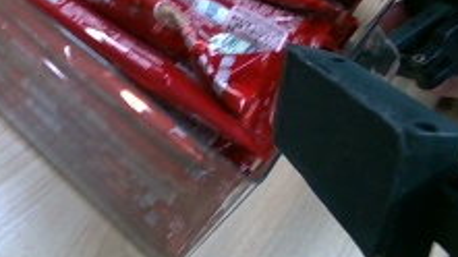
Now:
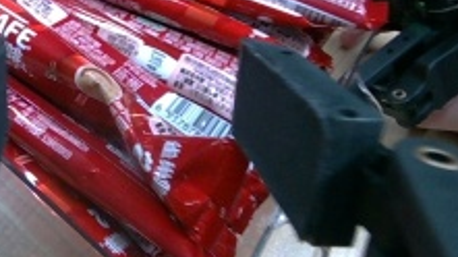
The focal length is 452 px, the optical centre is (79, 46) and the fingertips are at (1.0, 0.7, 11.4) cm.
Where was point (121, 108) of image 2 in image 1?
[190, 30]
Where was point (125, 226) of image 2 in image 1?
[191, 117]
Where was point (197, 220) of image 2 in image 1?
[248, 110]
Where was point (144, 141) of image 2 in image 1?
[207, 55]
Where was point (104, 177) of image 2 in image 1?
[175, 82]
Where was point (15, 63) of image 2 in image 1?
[105, 2]
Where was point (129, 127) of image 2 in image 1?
[196, 43]
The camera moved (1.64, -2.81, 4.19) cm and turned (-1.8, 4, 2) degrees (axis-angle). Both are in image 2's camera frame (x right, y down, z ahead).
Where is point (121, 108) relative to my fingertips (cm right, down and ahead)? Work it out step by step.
Same point in image 1: (190, 30)
Lens distortion: small
Corrected for the turn = (190, 30) rotated by (1.8, -4, -2) degrees = (156, 13)
Shift in y = 13 - 108 = -95 px
Pixels from centre = 13 - 46 = -33 px
Depth = (focal length * move down - pixels from centre * move ahead) / shift = (452 * (-2.81) - (-33) * 4.19) / (-95) = (-1270.12 - (-138.27)) / (-95) = -1131.85 / (-95) = 11.9 cm
Right of the camera = (x - centre x) * depth / focal length = (121 - 79) * 11.9 / 452 = 1.1 cm
Down from the camera = (y - centre y) * depth / focal length = (108 - 46) * 11.9 / 452 = 1.6 cm
Offset = (right, down, depth) - fingertips = (1.1, 1.6, 11.9) - (1.0, 0.7, 11.4) = (0.1, 0.9, 0.5) cm
Between the fingers? maybe
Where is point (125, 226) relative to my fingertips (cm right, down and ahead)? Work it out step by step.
Same point in image 1: (191, 117)
Lens distortion: small
Corrected for the turn = (191, 117) rotated by (1.8, -4, -2) degrees = (160, 98)
Shift in y = 98 - 226 = -128 px
Pixels from centre = 98 - 46 = 52 px
Depth = (focal length * move down - pixels from centre * move ahead) / shift = (452 * (-2.81) - 52 * 4.19) / (-128) = (-1270.12 - 217.88) / (-128) = -1488 / (-128) = 11.6 cm
Right of the camera = (x - centre x) * depth / focal length = (125 - 79) * 11.6 / 452 = 1.2 cm
Down from the camera = (y - centre y) * depth / focal length = (226 - 46) * 11.6 / 452 = 4.6 cm
Offset = (right, down, depth) - fingertips = (1.2, 4.6, 11.6) - (1.0, 0.7, 11.4) = (0.2, 3.9, 0.2) cm
Between the fingers? no
